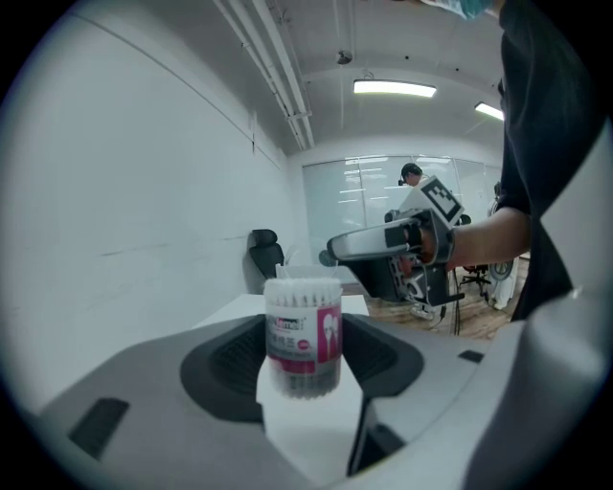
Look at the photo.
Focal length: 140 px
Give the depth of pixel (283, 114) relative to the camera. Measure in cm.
246 centimeters
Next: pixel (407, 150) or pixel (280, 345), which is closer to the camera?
pixel (280, 345)
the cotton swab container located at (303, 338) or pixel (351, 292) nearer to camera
the cotton swab container located at (303, 338)
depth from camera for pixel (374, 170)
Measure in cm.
233 centimeters
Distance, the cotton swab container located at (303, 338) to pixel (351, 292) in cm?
252 centimeters
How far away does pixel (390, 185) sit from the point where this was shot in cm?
230 centimeters
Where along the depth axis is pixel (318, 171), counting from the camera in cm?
251 centimeters
